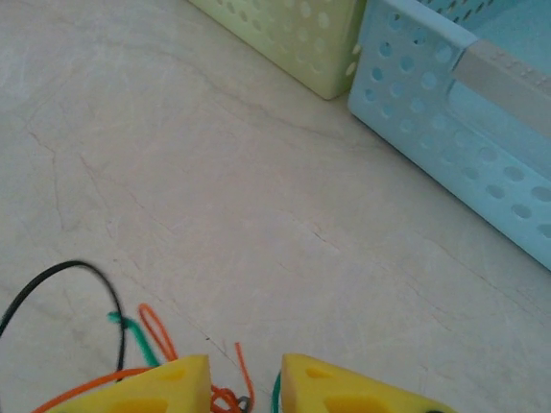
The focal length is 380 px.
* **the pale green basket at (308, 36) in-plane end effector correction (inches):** 1.6 right / 3.1 up
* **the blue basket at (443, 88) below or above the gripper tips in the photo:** above
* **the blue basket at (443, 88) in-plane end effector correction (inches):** 3.7 right / 2.2 up
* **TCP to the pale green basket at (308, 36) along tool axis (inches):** 7.6
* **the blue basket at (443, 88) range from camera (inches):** 7.0
